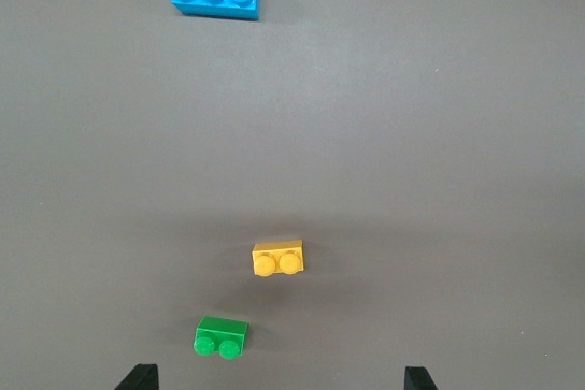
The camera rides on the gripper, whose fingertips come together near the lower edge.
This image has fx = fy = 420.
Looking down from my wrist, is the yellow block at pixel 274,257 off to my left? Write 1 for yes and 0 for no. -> 1
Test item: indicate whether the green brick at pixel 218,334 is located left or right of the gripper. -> left
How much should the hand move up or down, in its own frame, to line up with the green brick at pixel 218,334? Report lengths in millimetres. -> down by 118
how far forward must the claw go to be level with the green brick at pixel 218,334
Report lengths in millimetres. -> 358
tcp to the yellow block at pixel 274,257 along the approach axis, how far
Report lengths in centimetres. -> 34.8
